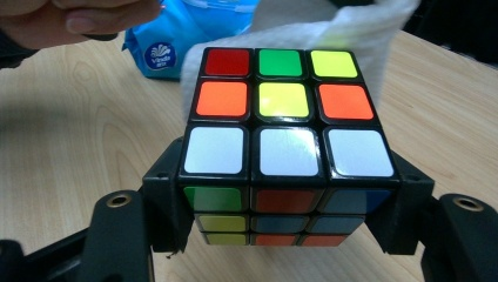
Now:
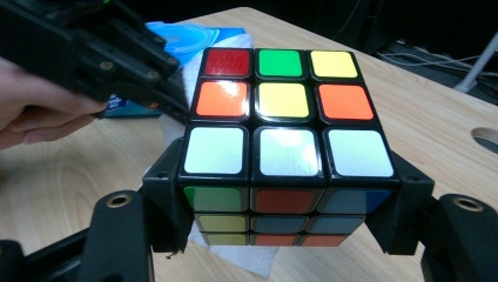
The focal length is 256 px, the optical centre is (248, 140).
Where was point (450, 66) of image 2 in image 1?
out of view
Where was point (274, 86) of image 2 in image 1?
moved
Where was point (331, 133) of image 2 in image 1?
moved
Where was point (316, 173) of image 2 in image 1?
moved
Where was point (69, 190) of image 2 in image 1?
[110, 148]
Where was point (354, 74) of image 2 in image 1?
on the gripper
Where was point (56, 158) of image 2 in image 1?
[97, 113]
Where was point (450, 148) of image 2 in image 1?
out of view
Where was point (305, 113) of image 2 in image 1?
moved
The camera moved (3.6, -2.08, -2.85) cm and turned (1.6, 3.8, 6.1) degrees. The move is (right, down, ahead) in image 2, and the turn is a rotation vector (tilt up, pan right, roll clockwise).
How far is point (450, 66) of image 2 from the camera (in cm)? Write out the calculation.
In image 1: out of view, so can't triangulate
Depth ≈ 167.9 cm
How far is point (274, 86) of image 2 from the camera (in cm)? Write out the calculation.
In image 1: it moved, so can't triangulate
Depth ≈ 8.3 cm
